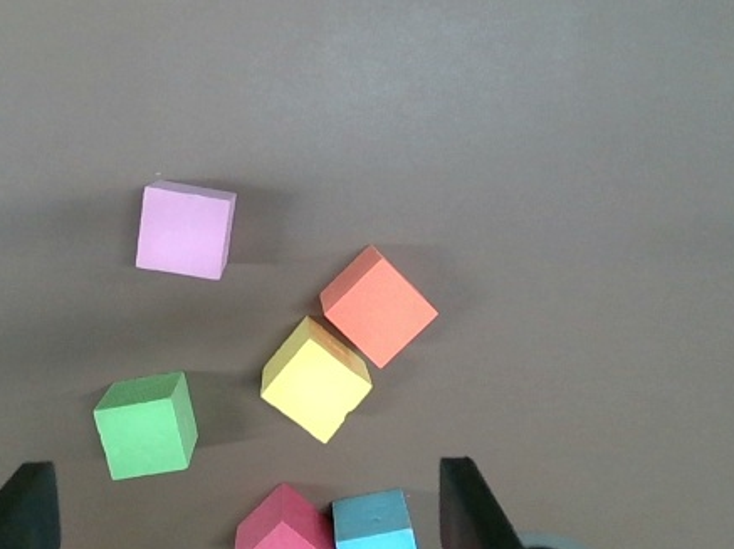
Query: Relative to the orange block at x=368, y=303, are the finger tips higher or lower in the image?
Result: lower
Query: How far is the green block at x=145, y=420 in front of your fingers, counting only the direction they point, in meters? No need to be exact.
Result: roughly 0.31 m
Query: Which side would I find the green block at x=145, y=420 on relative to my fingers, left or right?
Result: left
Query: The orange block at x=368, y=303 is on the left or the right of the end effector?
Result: right
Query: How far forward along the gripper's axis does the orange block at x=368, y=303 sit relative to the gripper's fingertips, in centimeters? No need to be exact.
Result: roughly 31 cm
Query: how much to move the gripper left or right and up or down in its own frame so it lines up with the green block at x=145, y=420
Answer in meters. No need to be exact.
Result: 0.10 m left and 0.12 m down
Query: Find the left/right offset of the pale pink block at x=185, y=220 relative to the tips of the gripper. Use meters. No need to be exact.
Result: 0.06 m left
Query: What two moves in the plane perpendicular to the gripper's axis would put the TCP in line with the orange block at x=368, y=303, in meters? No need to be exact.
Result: 0.07 m right and 0.03 m down
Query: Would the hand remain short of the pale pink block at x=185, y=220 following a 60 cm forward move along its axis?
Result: no
